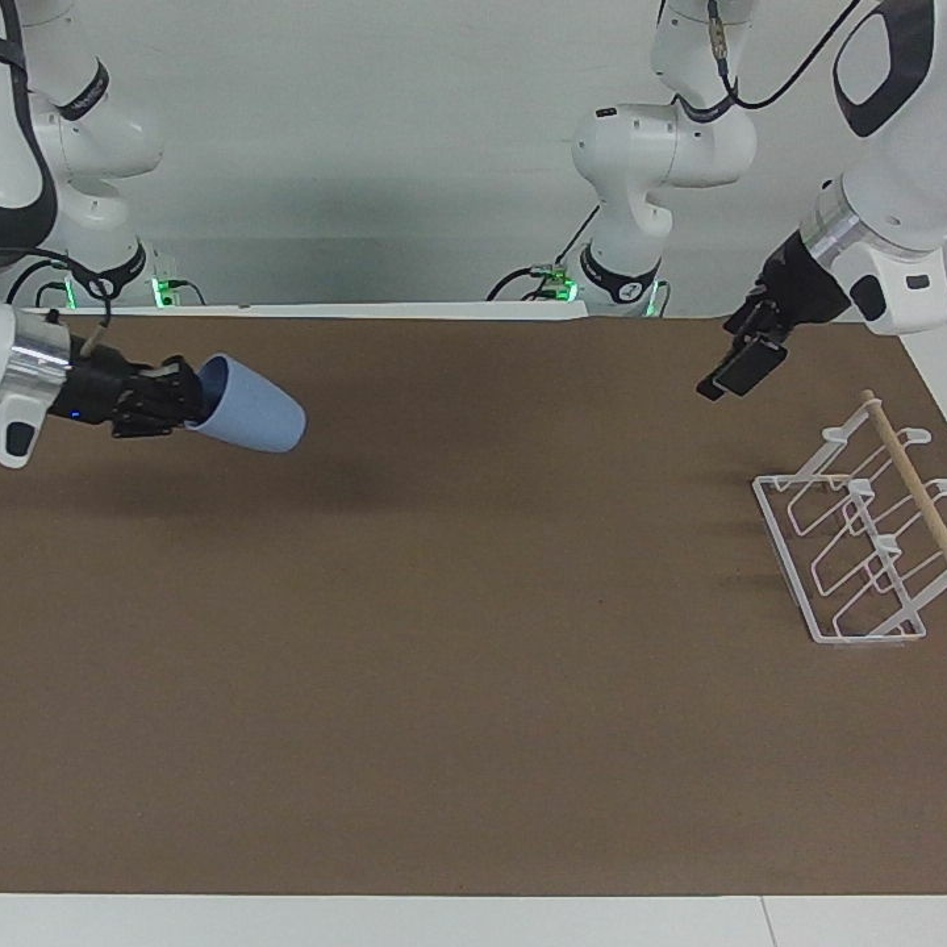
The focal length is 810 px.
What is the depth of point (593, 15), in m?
1.492
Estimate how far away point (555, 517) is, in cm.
104.2
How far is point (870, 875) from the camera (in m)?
0.800
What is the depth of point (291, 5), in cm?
146.4
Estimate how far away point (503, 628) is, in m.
0.948
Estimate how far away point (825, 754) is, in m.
0.867
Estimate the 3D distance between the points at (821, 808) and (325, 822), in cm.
51.1
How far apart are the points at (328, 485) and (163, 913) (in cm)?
51.8
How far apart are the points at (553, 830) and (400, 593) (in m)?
0.303
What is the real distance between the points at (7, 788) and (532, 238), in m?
1.590
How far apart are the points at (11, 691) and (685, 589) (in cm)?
78.9
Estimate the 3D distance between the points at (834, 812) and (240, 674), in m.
0.640
